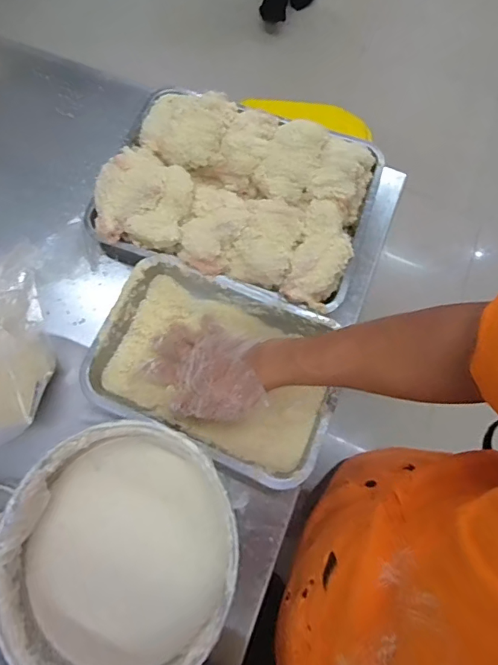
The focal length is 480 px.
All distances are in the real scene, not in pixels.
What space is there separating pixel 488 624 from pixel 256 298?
462 mm

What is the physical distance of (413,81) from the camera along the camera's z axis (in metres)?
1.83

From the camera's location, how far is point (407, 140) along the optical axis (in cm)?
200.0

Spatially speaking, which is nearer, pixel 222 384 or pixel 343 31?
pixel 222 384

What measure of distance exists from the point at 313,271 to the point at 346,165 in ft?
0.55

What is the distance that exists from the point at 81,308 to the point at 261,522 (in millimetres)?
371

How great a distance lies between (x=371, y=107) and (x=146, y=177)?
1.81m

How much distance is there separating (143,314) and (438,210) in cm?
173.0

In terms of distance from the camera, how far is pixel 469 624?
24.0 cm

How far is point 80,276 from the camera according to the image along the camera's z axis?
0.70 metres

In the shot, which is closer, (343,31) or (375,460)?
(375,460)

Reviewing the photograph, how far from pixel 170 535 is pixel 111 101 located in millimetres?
664

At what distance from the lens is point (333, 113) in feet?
3.52

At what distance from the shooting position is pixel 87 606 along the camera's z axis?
557mm

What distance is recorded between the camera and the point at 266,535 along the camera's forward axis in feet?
2.07

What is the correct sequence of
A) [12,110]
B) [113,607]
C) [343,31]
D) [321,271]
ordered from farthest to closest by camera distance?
[343,31], [12,110], [321,271], [113,607]

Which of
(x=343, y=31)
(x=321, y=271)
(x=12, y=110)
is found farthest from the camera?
(x=343, y=31)

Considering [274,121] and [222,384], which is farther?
[274,121]

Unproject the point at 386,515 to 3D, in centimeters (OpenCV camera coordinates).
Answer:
(11.4, 14.6, 43.4)

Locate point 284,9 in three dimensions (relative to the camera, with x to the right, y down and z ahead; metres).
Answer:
(0.153, -1.385, 1.850)

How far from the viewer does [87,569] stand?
564mm

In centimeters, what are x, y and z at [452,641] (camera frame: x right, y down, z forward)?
(9.3, 13.7, 24.9)

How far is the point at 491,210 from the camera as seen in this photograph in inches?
75.02
